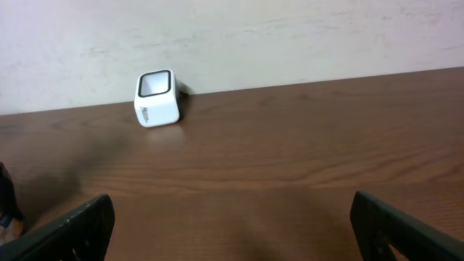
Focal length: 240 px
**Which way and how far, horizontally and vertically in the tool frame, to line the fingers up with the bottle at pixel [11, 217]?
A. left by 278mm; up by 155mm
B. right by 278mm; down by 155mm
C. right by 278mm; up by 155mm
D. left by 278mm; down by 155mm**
D

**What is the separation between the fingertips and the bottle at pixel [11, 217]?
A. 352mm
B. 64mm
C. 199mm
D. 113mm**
A

